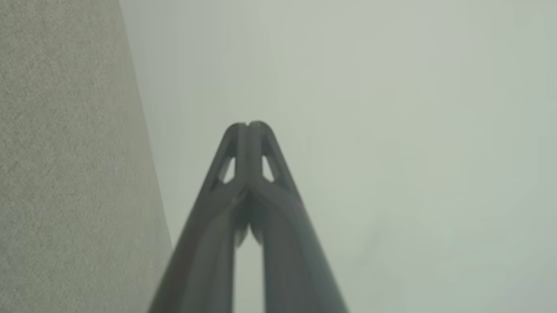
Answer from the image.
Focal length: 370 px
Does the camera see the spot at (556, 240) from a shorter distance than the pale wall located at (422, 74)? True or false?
False

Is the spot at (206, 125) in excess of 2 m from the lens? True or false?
False

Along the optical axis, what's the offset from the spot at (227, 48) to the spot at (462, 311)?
0.445 m

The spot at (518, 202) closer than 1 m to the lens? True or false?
True

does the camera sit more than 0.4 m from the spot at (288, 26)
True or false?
True

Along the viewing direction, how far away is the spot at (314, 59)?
0.641 m

